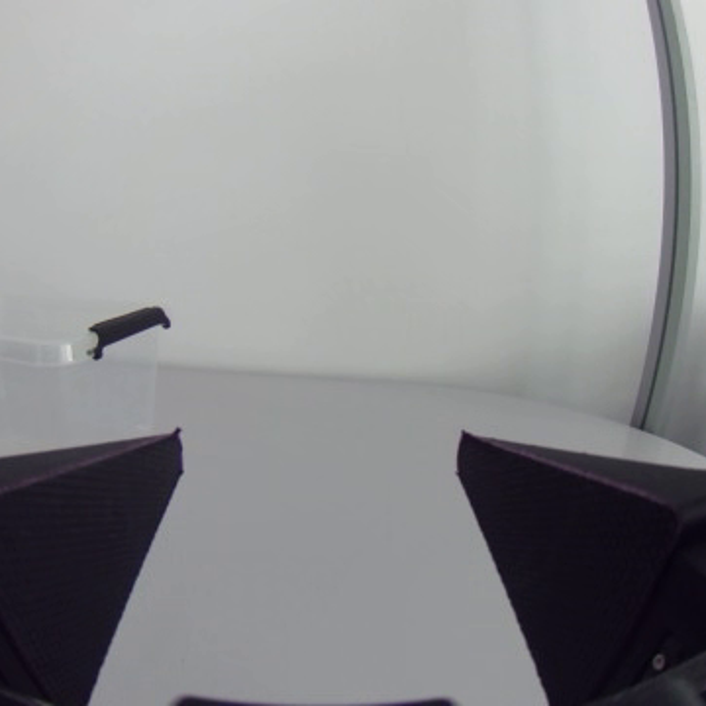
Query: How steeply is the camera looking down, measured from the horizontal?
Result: 15 degrees
